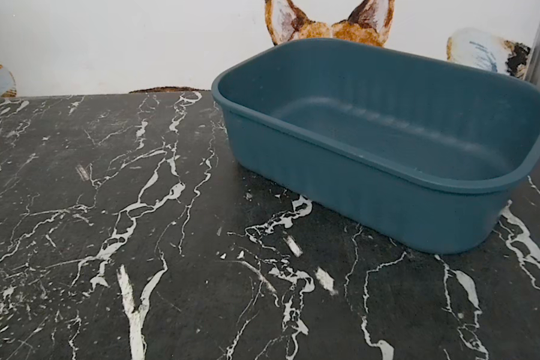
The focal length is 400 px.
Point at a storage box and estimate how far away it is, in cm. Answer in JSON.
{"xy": [384, 138], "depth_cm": 38.2}
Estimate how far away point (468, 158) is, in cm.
35.0
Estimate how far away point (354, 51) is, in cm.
39.4
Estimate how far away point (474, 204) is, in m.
0.228
